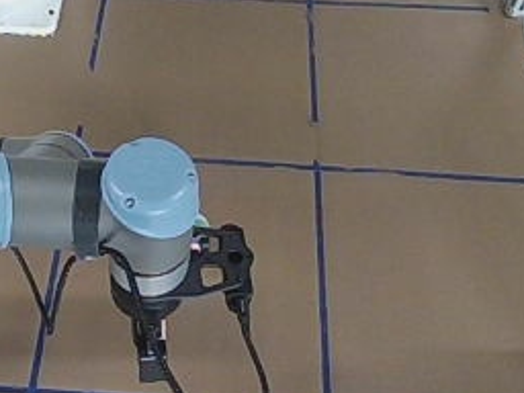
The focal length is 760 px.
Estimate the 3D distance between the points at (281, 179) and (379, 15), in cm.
44.4
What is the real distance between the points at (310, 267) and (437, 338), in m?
0.203
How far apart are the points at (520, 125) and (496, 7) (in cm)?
28.3
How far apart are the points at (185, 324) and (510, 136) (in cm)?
65.2
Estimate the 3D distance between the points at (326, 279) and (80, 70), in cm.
57.4
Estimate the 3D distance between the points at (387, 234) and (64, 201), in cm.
71.5
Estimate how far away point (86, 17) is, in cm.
144.5
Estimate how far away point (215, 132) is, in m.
1.283
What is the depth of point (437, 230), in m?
1.171
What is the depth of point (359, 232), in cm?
117.3
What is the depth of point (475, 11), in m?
1.454
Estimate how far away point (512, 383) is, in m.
1.031
